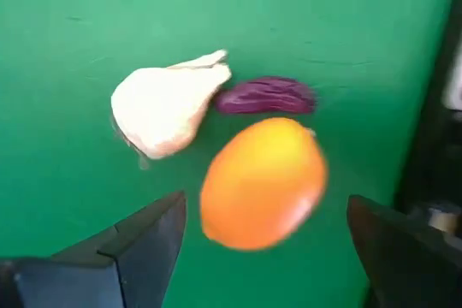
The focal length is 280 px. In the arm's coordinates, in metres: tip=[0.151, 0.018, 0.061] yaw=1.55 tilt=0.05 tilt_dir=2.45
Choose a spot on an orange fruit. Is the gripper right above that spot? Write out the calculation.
Orange fruit: pixel (264, 183)
Where the gripper would land: (267, 186)
Error right in the picture ≈ -0.002 m
Error up in the picture ≈ 0.001 m
Picture right, in the arm's axes = (cos(yaw), sin(yaw)) = (cos(1.55), sin(1.55)) = (0.021, 1.000)
Picture up, in the arm's axes = (-sin(yaw), cos(yaw)) = (-1.000, 0.021)
Move = error right × picture right + error up × picture up = -0.002 × (0.021, 1.000) + 0.001 × (-1.000, 0.021) = (-0.001, -0.002) m
New position = tip + move = (0.151, 0.018) + (-0.001, -0.002) = (0.150, 0.016) m
Length of the move = √((-0.001)² + (-0.002)²) = 0.002 m
Lined up (within 0.02 m)? 0.002 < 0.02, so yes
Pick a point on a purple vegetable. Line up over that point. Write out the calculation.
Purple vegetable: pixel (272, 93)
Where the gripper would land: (267, 186)
Error right in the picture ≈ 0.005 m
Error up in the picture ≈ 0.036 m
Picture right, in the arm's axes = (cos(yaw), sin(yaw)) = (cos(1.55), sin(1.55)) = (0.021, 1.000)
Picture up, in the arm's axes = (-sin(yaw), cos(yaw)) = (-1.000, 0.021)
Move = error right × picture right + error up × picture up = 0.005 × (0.021, 1.000) + 0.036 × (-1.000, 0.021) = (-0.036, 0.006) m
New position = tip + move = (0.151, 0.018) + (-0.036, 0.006) = (0.115, 0.024) m
Length of the move = √((-0.036)² + 0.006²) = 0.036 m
Lined up before moving (within 0.02 m)? 0.036 ≥ 0.02, so no
